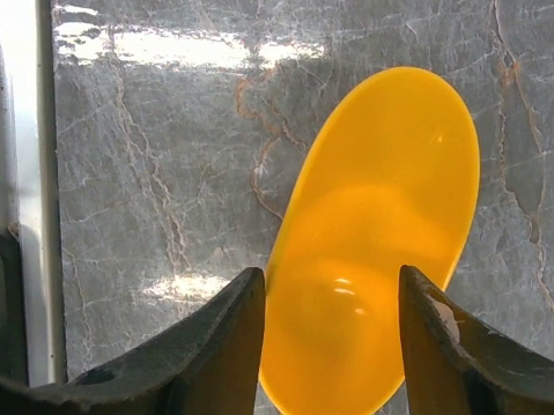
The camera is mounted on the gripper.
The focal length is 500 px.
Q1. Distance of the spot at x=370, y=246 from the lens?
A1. 169 mm

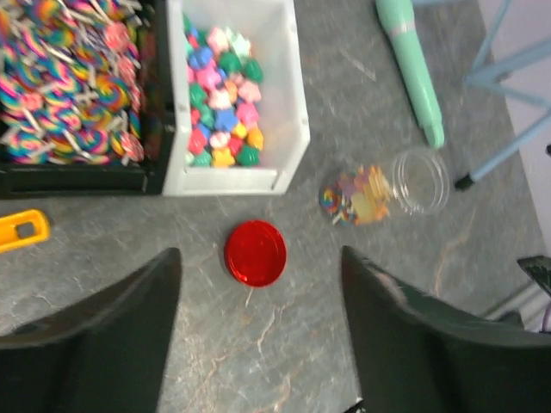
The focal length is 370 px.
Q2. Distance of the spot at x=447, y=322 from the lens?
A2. 77 mm

